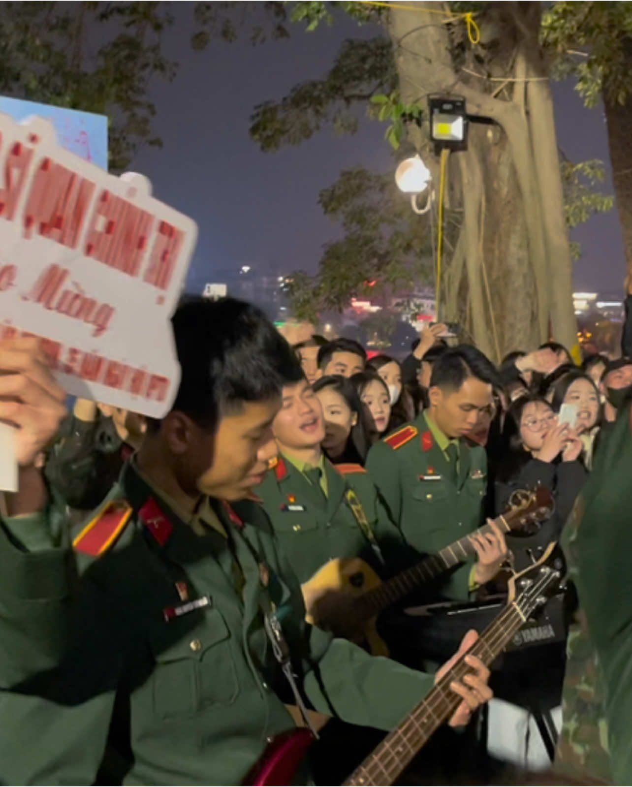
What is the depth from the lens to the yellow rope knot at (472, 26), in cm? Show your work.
Opposite edges: (468, 12), (476, 44)
True span across the line of sight ≈ 30.7 cm
Apparent span = √((476 - 468)² + (44 - 12)²) = 33 px
Focal length ≈ 910 px
Distance = focal length · true span / apparent span = 910 · 30.7 / 33 = 846.6 cm
